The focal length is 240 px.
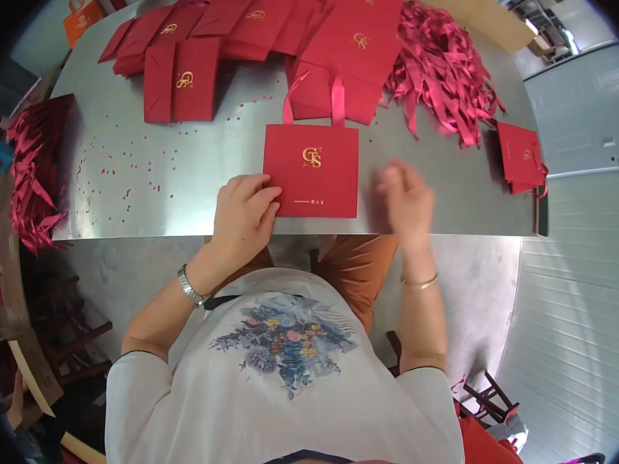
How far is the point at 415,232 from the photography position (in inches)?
11.16

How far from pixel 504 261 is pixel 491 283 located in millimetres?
251

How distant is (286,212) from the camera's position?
0.34m

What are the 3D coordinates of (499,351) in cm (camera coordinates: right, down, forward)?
(170.2, 105.3, 140.0)

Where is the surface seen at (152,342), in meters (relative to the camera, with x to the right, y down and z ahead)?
(-0.211, 0.142, 0.237)

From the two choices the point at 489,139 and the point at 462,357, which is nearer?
the point at 489,139

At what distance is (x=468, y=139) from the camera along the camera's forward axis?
369 mm

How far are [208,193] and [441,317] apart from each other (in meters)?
0.40

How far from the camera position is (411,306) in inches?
12.32

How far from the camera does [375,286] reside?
1.733ft

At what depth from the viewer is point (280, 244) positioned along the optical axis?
1.13 metres

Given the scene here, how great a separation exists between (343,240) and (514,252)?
187.3 centimetres

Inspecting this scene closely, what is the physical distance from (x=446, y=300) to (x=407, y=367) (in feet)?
4.06

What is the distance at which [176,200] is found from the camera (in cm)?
32.6

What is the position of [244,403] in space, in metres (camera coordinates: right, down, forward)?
(-0.062, 0.154, 0.168)

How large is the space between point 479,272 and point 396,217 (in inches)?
59.07

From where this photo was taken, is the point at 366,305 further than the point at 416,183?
Yes

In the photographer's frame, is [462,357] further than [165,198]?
Yes

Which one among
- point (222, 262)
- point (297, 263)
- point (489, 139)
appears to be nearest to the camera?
point (222, 262)

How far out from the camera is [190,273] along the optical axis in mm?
282

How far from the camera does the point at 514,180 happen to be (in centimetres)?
38.1

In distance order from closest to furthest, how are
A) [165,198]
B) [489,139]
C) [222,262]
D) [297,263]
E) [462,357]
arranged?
1. [222,262]
2. [165,198]
3. [489,139]
4. [297,263]
5. [462,357]

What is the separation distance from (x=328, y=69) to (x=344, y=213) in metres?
0.23
